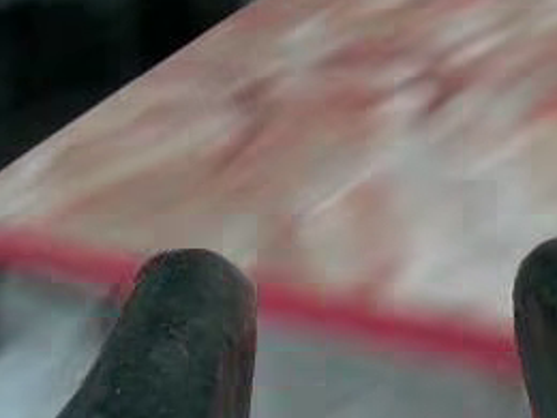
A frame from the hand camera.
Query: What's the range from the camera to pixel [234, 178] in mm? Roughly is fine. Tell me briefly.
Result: Somewhere near 333 mm.
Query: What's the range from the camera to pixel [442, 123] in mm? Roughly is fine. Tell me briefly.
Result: Somewhere near 320 mm.
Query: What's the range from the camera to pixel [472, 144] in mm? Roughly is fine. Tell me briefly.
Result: Somewhere near 299 mm.
